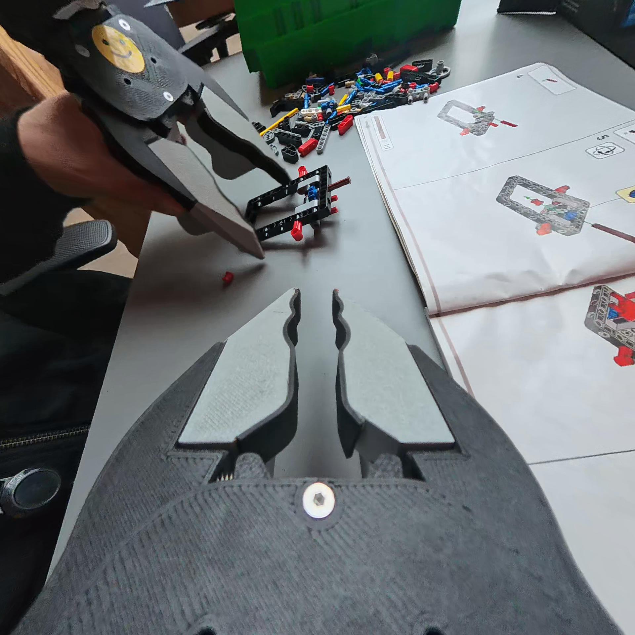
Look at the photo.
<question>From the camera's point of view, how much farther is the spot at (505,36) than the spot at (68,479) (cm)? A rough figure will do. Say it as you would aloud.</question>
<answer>Twelve centimetres.</answer>
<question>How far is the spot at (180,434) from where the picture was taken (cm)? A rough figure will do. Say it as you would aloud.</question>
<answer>Seven centimetres.</answer>
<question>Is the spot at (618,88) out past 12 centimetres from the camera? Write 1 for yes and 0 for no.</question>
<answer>1</answer>
